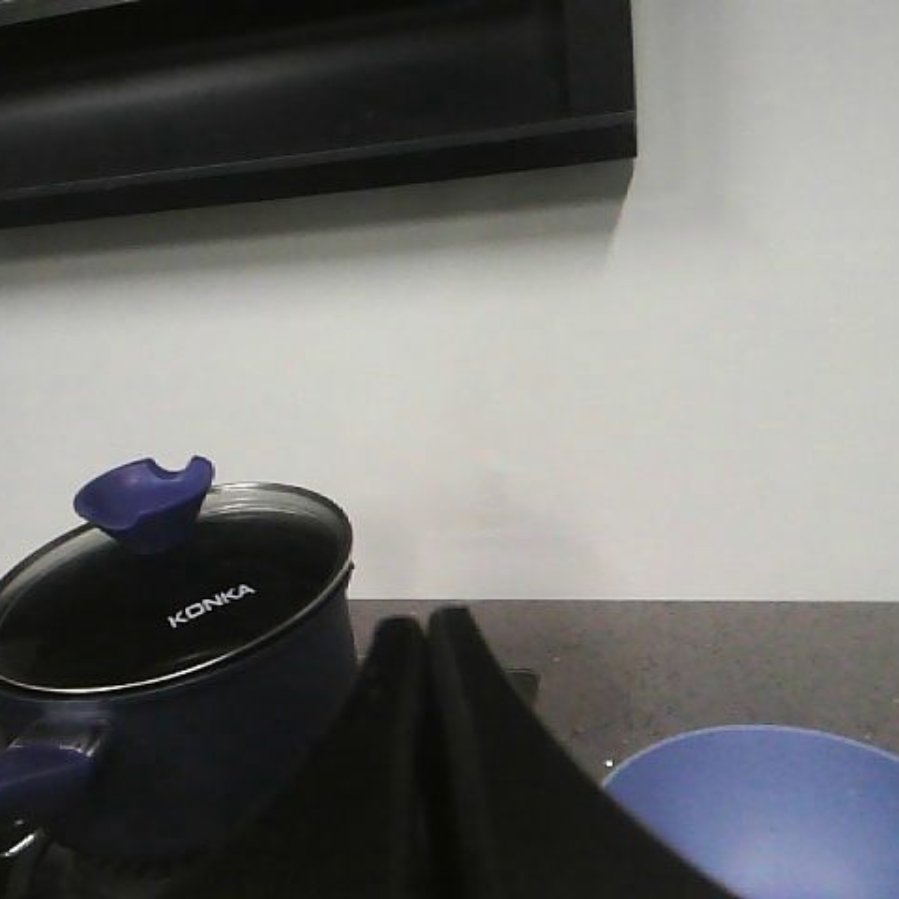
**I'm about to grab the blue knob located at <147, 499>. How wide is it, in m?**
About 0.057 meters.

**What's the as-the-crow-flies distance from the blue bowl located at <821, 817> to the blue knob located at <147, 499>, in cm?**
About 32.0 centimeters.

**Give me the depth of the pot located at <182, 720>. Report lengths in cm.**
About 35.6 centimeters.

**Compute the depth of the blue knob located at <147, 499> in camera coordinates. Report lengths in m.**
About 0.412 meters.

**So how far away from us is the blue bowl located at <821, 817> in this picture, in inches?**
About 15.2 inches.

